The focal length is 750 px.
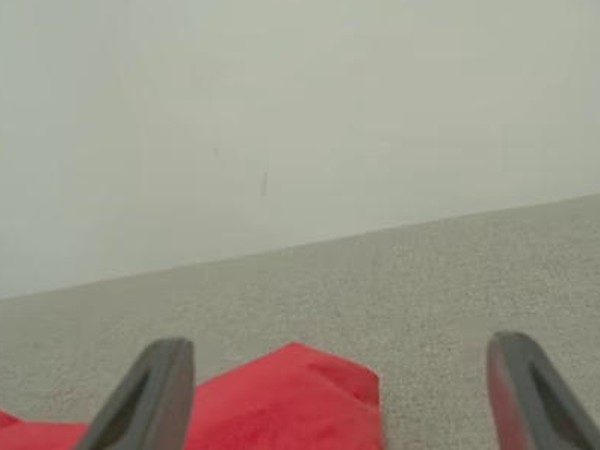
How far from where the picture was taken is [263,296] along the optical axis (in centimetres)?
41.0

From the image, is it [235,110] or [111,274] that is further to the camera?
[111,274]

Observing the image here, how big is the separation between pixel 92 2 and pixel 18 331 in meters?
0.288

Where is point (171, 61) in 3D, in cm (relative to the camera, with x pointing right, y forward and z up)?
(-10.1, 62.2, 12.9)

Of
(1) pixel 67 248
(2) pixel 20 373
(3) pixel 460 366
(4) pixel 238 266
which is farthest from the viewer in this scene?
(1) pixel 67 248

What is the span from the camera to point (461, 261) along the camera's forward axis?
394 mm

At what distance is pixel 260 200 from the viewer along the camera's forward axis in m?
0.651

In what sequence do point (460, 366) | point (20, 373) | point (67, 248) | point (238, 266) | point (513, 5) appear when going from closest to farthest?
point (460, 366)
point (20, 373)
point (238, 266)
point (513, 5)
point (67, 248)

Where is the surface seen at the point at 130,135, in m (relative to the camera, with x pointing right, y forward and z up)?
(-0.140, 0.647, 0.074)

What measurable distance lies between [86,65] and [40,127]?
0.070 metres

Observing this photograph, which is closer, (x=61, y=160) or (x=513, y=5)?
(x=513, y=5)

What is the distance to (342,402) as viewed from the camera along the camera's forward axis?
24.2 centimetres

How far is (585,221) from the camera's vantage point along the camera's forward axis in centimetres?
41.2

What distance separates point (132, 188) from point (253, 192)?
0.105 m

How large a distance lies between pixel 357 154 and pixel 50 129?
0.259 metres

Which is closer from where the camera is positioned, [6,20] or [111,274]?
[6,20]

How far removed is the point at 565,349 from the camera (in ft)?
0.955

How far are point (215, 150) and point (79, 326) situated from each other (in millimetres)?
250

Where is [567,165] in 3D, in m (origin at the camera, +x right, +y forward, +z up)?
(0.221, 0.604, 0.050)

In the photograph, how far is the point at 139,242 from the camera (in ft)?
2.233

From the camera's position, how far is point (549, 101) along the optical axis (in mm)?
590

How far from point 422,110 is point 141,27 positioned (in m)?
0.231

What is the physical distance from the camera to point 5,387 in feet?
1.233
